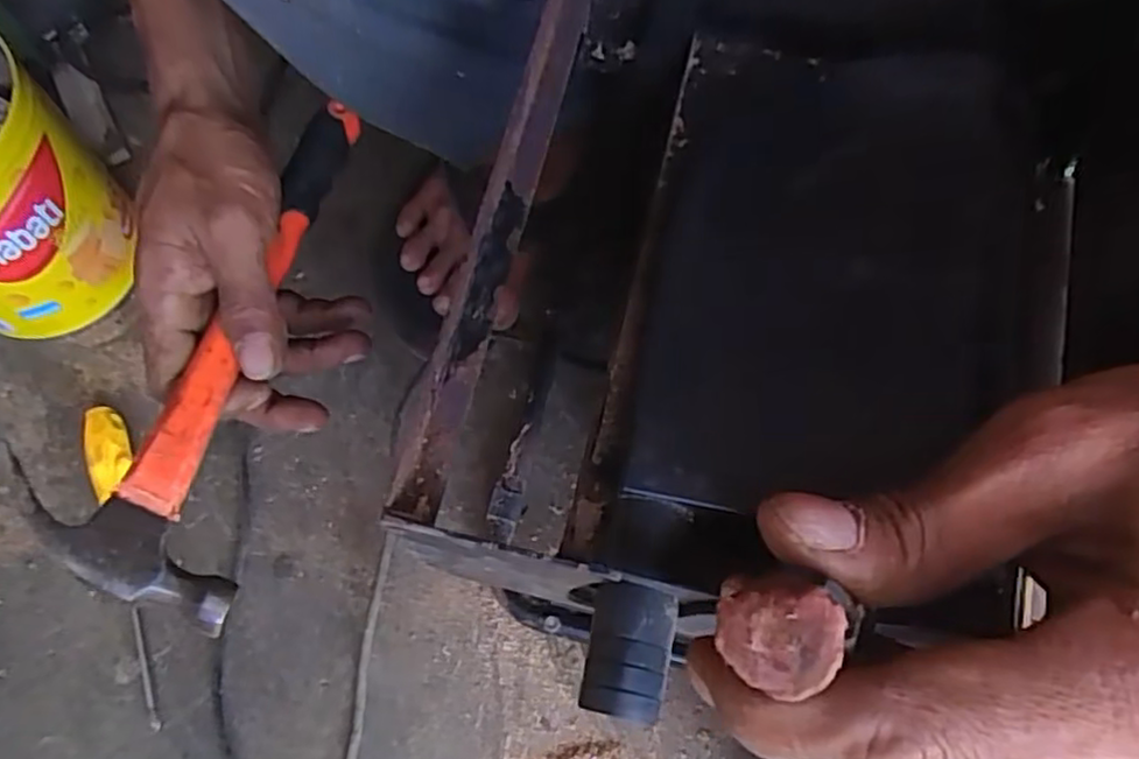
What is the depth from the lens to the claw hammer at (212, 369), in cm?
33.4
